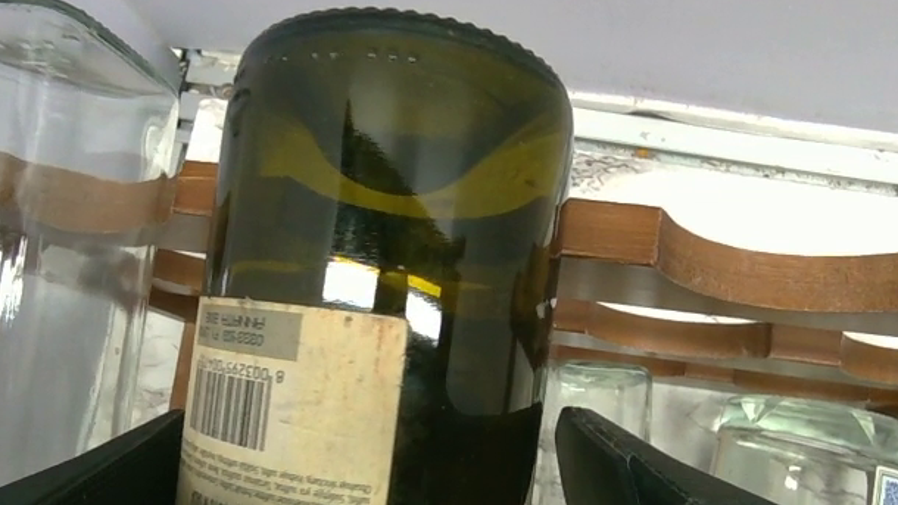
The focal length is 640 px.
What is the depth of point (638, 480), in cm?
10.6
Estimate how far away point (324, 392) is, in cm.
10.4
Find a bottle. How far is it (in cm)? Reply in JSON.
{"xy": [371, 348], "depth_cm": 10.5}
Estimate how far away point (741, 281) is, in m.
0.163
